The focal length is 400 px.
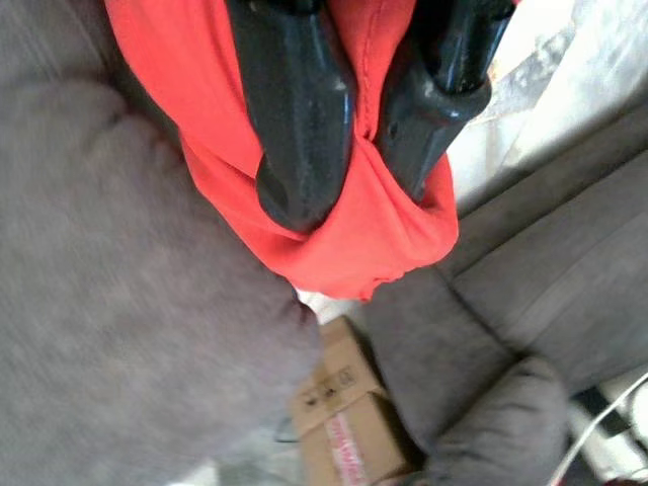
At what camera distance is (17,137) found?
0.199 meters

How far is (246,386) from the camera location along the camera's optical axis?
0.255m

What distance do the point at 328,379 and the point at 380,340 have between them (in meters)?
0.251

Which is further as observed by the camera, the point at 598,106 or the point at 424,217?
the point at 598,106

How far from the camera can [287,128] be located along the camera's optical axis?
2.39 inches

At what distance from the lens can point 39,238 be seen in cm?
19.1

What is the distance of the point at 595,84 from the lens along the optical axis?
37.24 inches

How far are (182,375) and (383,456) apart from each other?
2.557 ft

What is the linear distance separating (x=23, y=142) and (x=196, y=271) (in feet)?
0.349

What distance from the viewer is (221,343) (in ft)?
0.765

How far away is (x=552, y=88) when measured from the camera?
0.912 meters

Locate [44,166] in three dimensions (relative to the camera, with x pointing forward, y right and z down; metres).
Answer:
(0.195, -0.139, -0.037)

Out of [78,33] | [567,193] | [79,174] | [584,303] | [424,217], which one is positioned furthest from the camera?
[567,193]

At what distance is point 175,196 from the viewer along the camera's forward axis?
21.9cm

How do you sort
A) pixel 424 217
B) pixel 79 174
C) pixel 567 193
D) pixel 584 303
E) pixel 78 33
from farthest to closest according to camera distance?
pixel 567 193, pixel 584 303, pixel 78 33, pixel 79 174, pixel 424 217

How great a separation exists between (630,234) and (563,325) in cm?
21.6

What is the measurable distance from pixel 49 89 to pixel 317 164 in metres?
0.230

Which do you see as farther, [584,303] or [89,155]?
[584,303]

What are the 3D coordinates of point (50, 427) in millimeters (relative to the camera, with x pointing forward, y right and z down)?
(214, -149, 100)

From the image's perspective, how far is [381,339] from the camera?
2.774ft

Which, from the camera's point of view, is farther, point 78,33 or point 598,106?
point 598,106

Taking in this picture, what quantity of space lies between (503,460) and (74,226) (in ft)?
2.190

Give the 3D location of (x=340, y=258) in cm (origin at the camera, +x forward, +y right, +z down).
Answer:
(9.0, 0.3, 0.4)
